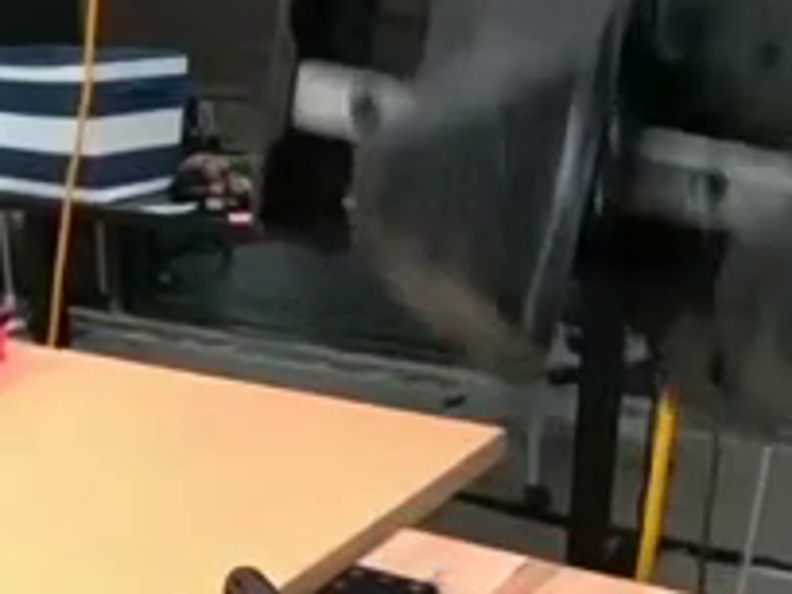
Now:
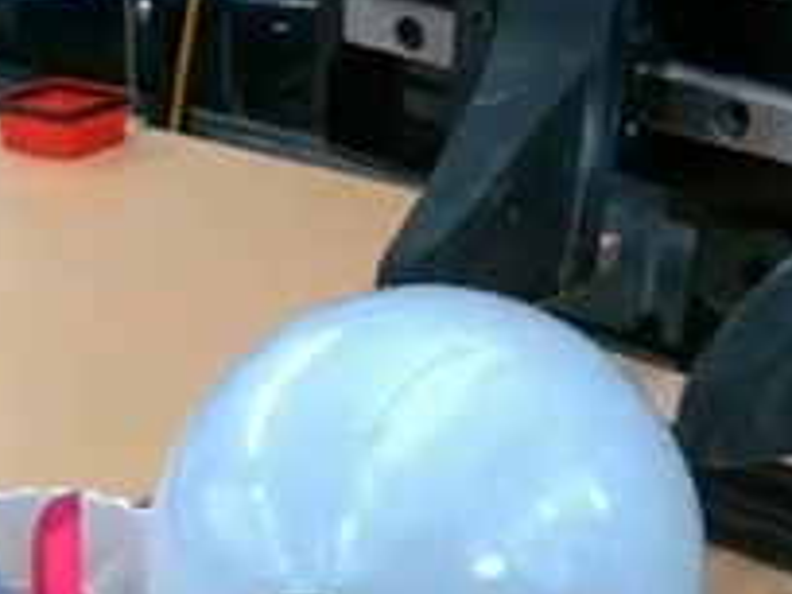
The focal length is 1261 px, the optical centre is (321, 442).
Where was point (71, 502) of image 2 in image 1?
out of view
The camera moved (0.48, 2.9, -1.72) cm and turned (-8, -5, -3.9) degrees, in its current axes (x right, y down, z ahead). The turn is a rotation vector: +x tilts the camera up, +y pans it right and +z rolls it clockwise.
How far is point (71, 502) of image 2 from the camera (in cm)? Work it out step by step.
Same point in image 1: out of view, so can't triangulate
Estimated depth ≈ 43.3 cm
